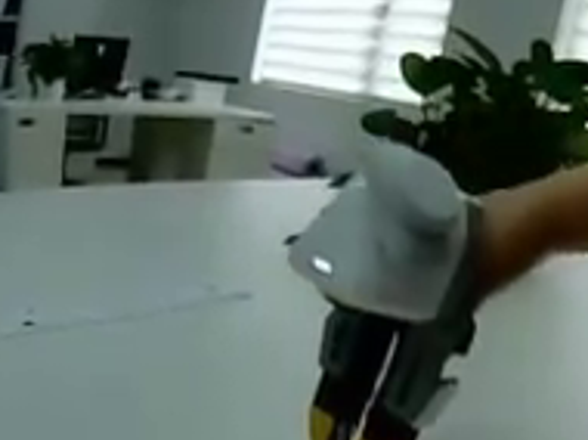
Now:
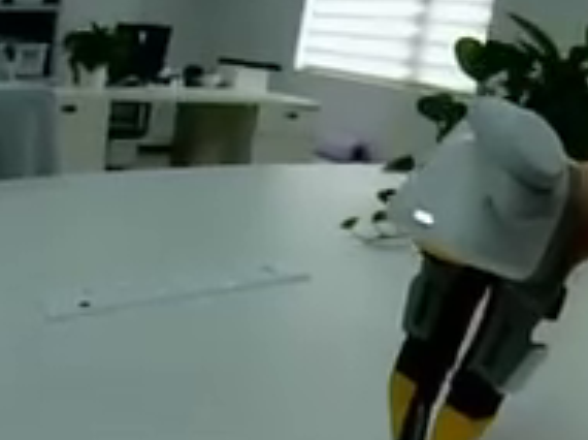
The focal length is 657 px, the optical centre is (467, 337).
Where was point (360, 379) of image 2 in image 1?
[292, 401]
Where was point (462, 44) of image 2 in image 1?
[407, 60]
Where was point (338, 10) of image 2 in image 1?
[296, 23]
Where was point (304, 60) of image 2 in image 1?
[261, 73]
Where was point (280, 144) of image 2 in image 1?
[236, 157]
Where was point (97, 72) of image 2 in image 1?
[55, 85]
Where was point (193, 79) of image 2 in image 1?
[150, 92]
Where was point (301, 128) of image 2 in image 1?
[257, 142]
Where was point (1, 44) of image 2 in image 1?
out of view
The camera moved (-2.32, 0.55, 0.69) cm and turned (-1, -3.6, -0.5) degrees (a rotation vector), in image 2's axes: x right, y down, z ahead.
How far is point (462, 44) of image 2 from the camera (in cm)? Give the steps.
Same point in image 1: (407, 60)
Lens distortion: too large to triangulate
Estimated depth ≈ 99.6 cm
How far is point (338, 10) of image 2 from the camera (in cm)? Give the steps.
Same point in image 1: (296, 23)
Lens distortion: too large to triangulate
Estimated depth ≈ 383.5 cm
